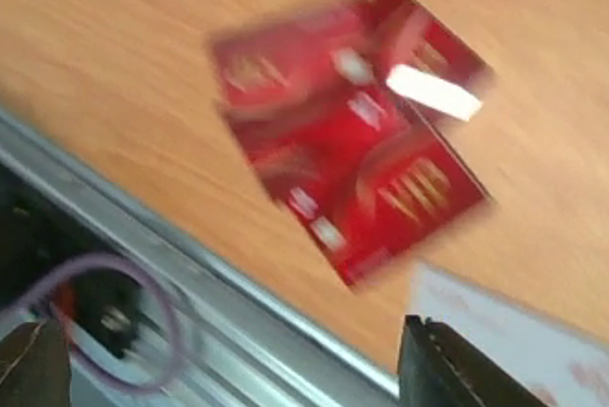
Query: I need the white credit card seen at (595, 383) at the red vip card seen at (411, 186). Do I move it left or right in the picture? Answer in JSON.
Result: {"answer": "left"}
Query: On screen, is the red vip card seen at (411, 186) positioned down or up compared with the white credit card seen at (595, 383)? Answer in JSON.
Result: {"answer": "up"}
